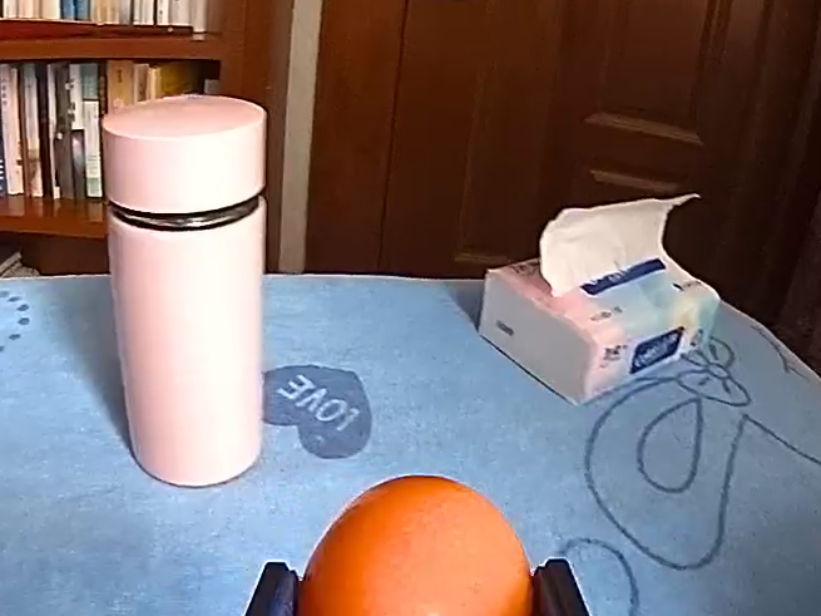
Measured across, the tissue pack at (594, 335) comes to 6.6 cm.
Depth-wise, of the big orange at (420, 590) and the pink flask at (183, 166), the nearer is the big orange.
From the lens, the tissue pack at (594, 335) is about 40.5 cm away.
